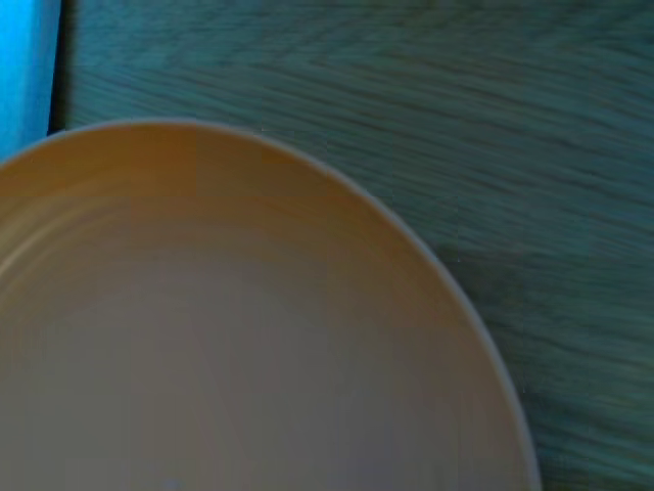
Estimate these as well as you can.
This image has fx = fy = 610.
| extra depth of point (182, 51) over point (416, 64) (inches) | 1 |
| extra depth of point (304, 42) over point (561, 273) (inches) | 1 |
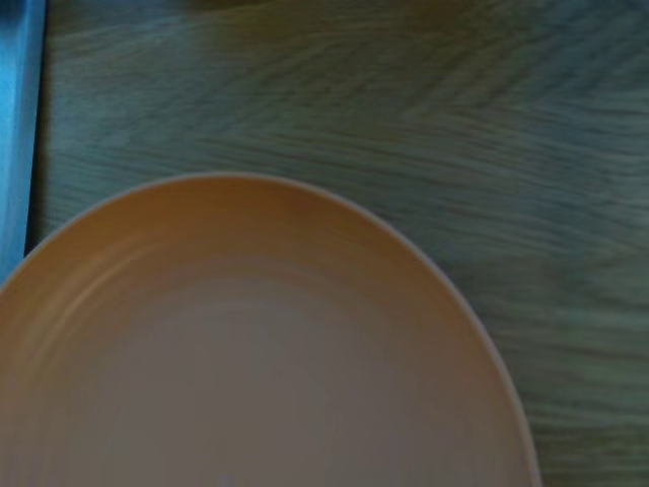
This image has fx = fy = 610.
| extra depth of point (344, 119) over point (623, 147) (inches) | 1 |
